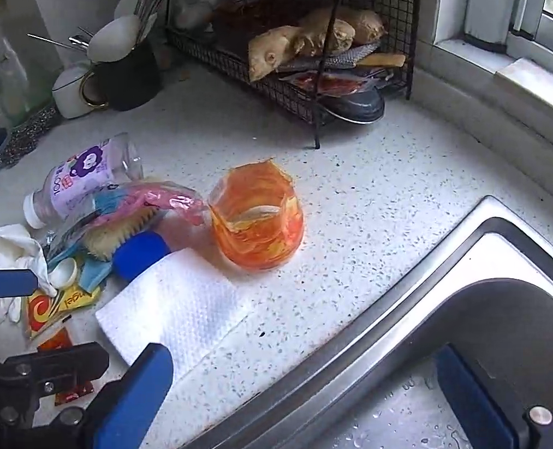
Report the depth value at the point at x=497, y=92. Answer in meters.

I'd estimate 0.273 m.

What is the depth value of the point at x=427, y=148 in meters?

0.321 m.

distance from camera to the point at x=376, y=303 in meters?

0.228 m, roughly.

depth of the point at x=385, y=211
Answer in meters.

Roughly 0.277 m.

